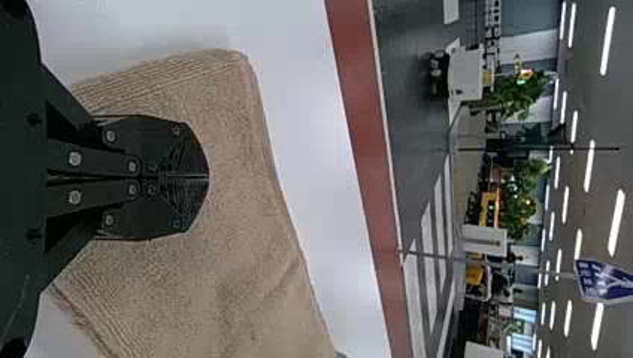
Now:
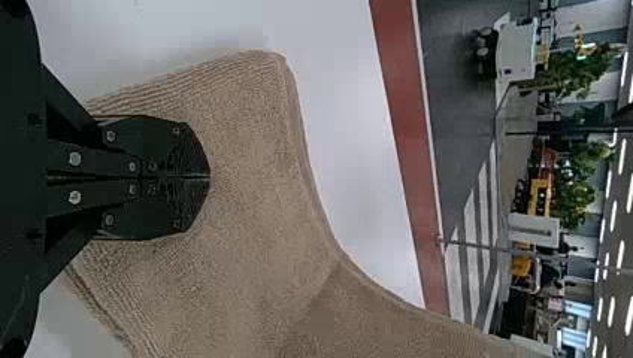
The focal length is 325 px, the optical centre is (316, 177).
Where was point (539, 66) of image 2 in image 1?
[486, 88]
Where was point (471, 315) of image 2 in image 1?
[429, 324]
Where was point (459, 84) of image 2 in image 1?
[415, 101]
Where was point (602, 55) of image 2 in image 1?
[538, 81]
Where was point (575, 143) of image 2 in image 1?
[518, 160]
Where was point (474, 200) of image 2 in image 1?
[430, 212]
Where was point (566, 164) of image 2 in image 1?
[511, 179]
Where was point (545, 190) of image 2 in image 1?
[494, 202]
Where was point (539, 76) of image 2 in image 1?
[486, 98]
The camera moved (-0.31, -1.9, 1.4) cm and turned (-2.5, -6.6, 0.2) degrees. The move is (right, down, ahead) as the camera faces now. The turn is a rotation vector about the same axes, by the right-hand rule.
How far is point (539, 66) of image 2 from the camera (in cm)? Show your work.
Match in image 1: (486, 88)
Lens distortion: small
Without the rotation = (486, 88) rotated by (2.5, 6.6, -0.2) degrees = (539, 65)
Parallax in y = 65 - 66 = -1 px, too small to triangulate
Estimated depth ≈ 735.1 cm
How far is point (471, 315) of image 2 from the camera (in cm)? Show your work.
Match in image 1: (429, 324)
Lens distortion: small
Without the rotation = (429, 324) rotated by (2.5, 6.6, -0.2) degrees = (471, 313)
Parallax in y = 313 - 315 = -2 px, too small to triangulate
Estimated depth ≈ 501.9 cm
